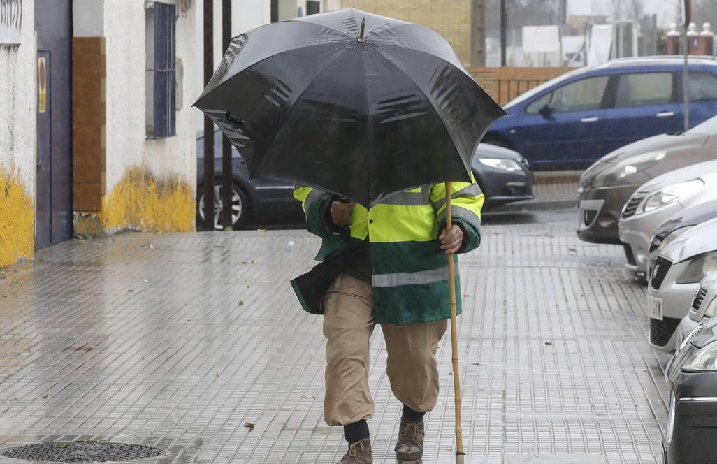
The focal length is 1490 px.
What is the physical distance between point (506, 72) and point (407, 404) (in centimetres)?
2374

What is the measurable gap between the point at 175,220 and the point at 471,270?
227 inches

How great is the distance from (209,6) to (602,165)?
5787 mm

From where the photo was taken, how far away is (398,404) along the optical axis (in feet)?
24.1

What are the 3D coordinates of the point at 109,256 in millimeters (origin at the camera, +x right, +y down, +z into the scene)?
(-2228, 215, 13443)

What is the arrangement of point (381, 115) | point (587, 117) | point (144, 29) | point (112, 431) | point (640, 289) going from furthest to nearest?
1. point (587, 117)
2. point (144, 29)
3. point (640, 289)
4. point (112, 431)
5. point (381, 115)

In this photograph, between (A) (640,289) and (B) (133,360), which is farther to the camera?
(A) (640,289)

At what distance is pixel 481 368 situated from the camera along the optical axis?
27.1 feet

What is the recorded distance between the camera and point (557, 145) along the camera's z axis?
21.1 m

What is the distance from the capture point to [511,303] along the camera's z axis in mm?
10736

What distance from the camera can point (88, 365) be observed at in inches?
328

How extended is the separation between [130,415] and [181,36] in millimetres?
11203

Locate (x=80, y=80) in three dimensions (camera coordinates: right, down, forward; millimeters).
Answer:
(-2721, -1490, 14709)

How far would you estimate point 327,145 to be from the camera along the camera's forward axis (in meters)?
5.58

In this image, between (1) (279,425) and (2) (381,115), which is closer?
(2) (381,115)

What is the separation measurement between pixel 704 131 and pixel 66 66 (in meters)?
6.13

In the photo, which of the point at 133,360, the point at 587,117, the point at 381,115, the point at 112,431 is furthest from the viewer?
the point at 587,117

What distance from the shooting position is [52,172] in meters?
14.2

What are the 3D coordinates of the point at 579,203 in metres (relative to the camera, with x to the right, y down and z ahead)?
(1.98, -0.25, 13.34)

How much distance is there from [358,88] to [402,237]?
68 cm

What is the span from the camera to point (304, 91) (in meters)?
5.56

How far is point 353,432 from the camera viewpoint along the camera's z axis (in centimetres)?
597

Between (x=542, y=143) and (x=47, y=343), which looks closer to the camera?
(x=47, y=343)
